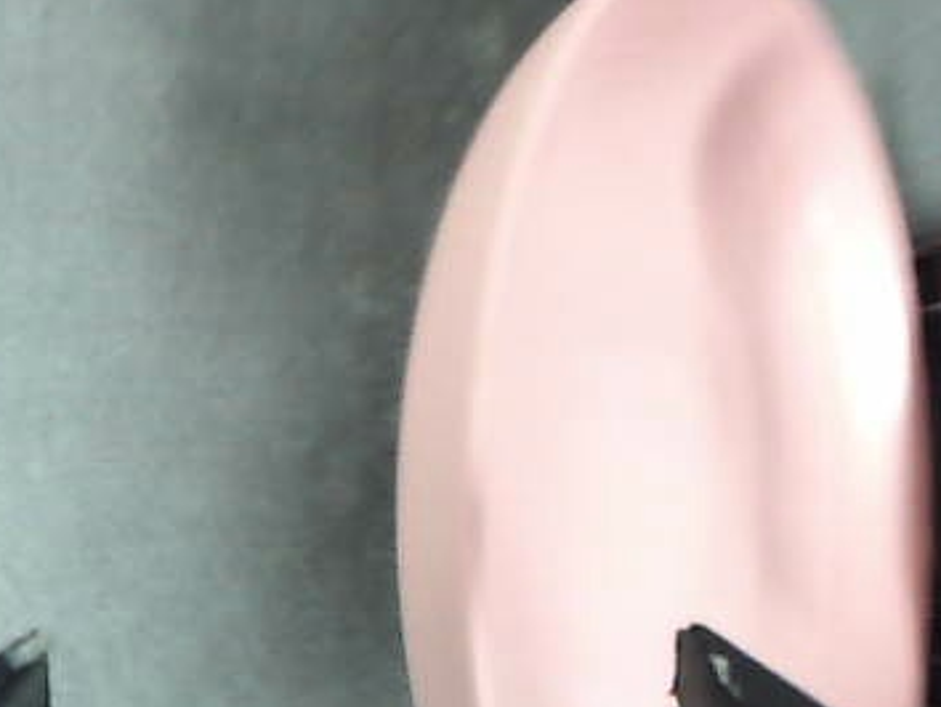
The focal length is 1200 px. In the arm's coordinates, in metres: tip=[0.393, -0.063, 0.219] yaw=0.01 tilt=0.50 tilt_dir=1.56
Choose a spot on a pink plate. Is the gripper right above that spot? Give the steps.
Pink plate: pixel (660, 431)
Spot straight below the gripper: (366, 594)
Gap right in the picture: about 0.064 m
Gap up in the picture: about 0.037 m
Picture right, in the arm's axes = (cos(yaw), sin(yaw)) = (cos(0.01), sin(0.01)) = (1.000, 0.010)
Picture up, in the arm's axes = (-sin(yaw), cos(yaw)) = (-0.010, 1.000)
Move = gap right * picture right + gap up * picture up = 0.064 * (1.000, 0.010) + 0.037 * (-0.010, 1.000) = (0.064, 0.038) m
Target = tip + move = (0.393, -0.063) + (0.064, 0.038) = (0.457, -0.025) m
Distance to move = sqrt(0.064^2 + 0.038^2) = 0.074 m
Lined up (within 0.02 m)? 0.074 >= 0.02, so no
